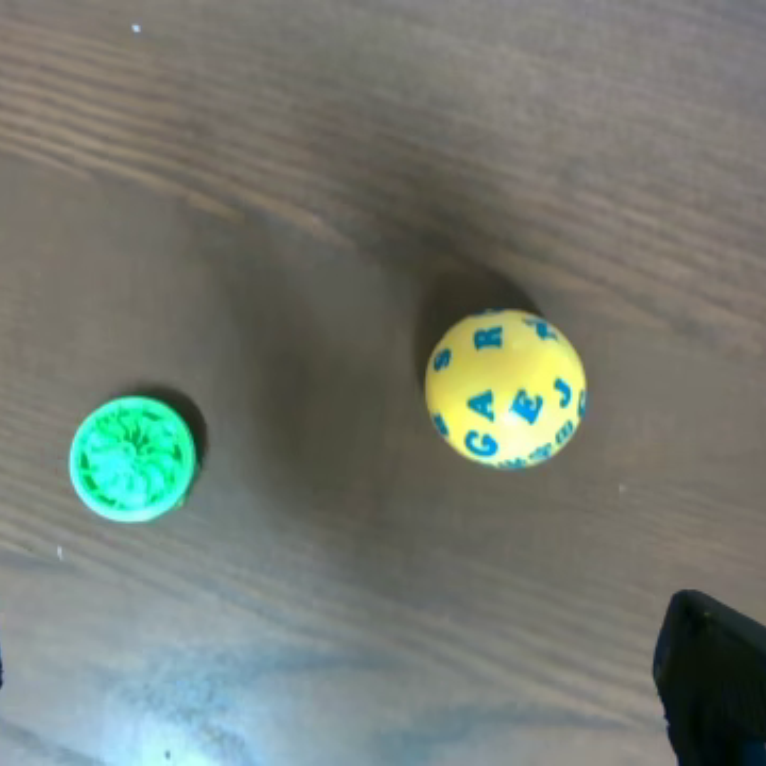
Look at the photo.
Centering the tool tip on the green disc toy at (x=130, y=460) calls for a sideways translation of 7.7 cm left.
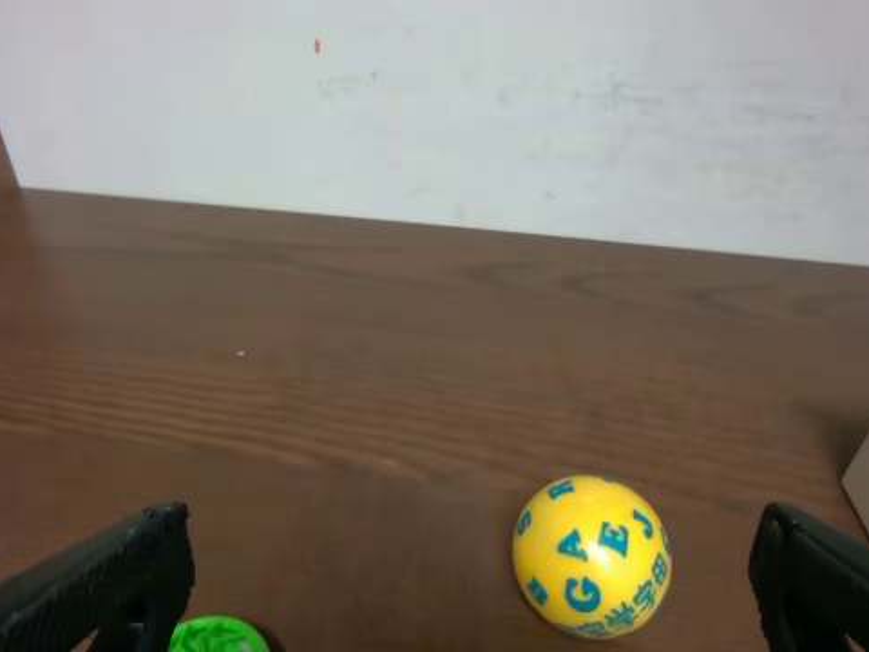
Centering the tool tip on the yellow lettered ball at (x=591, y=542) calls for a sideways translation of 4.9 cm right.
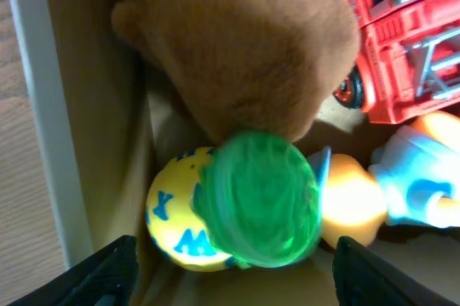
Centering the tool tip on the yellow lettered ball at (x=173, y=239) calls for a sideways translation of 2.6 cm left.
